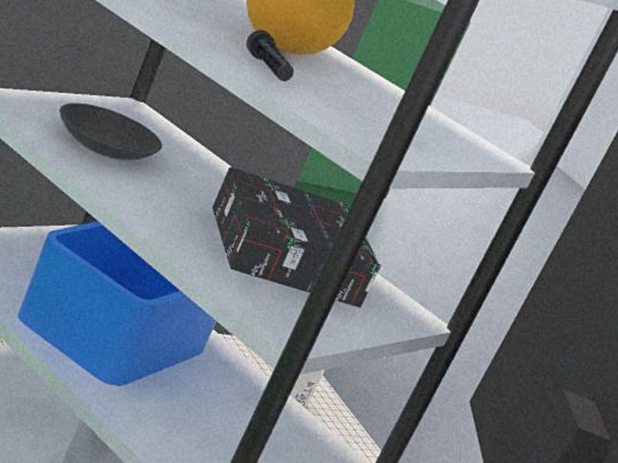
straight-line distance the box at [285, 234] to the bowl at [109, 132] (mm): 219
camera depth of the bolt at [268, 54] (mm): 785
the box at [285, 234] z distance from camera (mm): 818
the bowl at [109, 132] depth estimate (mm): 959
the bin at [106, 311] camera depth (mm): 872
